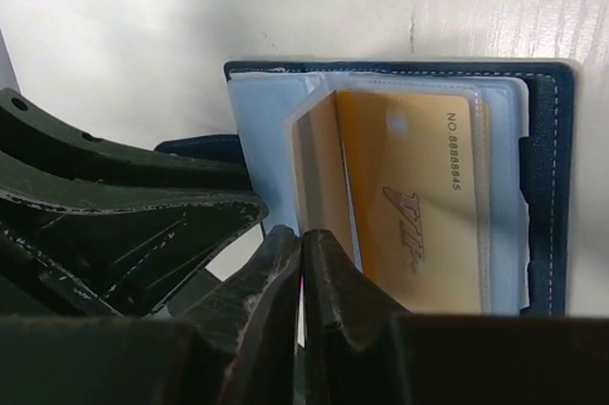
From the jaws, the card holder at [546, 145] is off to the right as seen in the photo.
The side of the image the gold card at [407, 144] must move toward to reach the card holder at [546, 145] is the right.
